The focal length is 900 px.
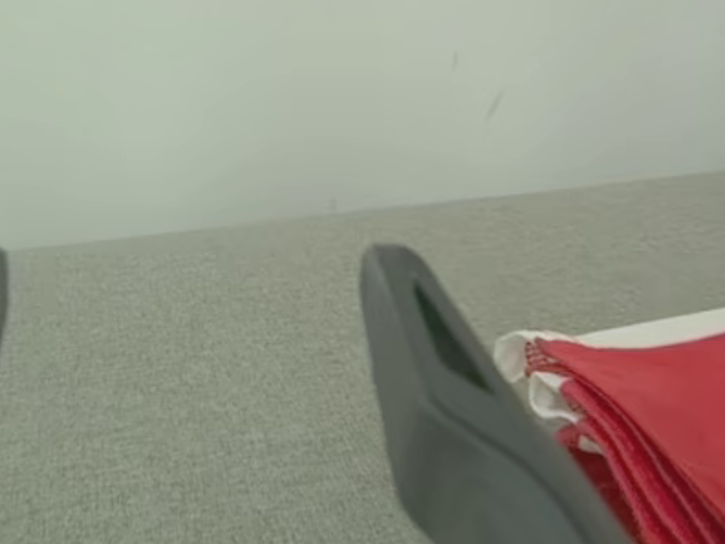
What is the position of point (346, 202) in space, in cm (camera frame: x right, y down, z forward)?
(-1.3, -4.9, 64.3)

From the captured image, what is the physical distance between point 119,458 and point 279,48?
0.358 m

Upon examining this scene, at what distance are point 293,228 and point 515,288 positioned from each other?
0.114 metres

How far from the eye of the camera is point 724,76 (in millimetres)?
684

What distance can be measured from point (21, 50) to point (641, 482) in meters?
0.451

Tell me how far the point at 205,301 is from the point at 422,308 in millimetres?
283

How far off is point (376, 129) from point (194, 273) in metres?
0.263

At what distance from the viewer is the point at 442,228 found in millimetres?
450

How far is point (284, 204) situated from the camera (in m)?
0.628

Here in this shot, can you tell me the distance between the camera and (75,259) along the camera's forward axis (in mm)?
409

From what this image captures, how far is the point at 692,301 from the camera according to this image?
0.384 meters

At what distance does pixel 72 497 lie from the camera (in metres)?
0.270

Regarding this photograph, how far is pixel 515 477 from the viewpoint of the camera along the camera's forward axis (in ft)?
0.257

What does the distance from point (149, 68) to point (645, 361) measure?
0.393 m

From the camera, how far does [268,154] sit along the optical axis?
0.608 m

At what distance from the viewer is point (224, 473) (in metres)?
0.281

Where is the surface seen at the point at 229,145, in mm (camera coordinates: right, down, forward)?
(-89, -85, 597)

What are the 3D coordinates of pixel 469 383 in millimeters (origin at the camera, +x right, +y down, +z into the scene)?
(9, 10, 88)
